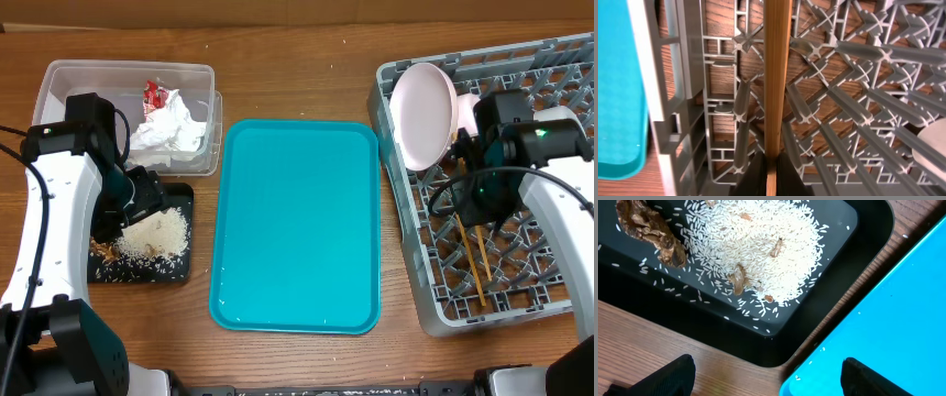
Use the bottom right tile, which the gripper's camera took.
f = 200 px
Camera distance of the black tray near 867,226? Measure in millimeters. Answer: 174 millimeters
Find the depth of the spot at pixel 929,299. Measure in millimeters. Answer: 223 millimeters
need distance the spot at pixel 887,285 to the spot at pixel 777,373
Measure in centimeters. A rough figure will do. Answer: 18 centimeters
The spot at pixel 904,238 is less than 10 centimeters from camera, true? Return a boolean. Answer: false
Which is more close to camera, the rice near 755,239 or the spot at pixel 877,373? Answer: the spot at pixel 877,373
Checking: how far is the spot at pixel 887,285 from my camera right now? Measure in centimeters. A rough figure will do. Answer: 21 centimeters
